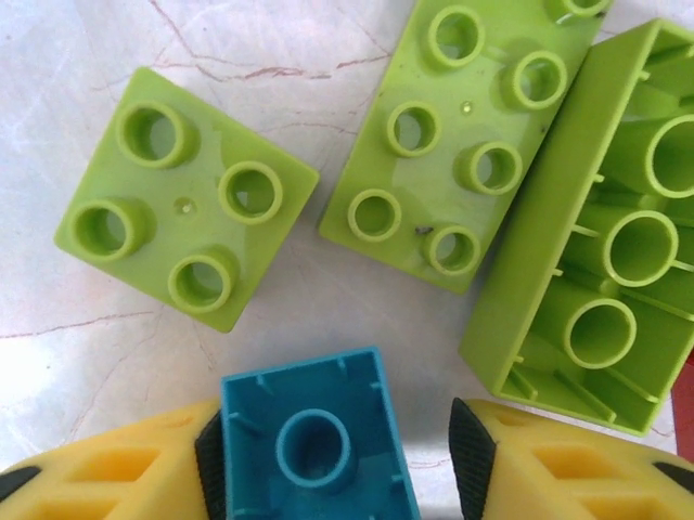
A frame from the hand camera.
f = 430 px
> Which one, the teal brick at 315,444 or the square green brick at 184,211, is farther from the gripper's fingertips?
the square green brick
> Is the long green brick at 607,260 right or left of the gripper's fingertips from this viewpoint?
right
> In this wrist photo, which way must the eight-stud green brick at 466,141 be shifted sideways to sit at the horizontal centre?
left
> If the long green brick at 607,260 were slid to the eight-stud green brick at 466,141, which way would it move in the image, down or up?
up
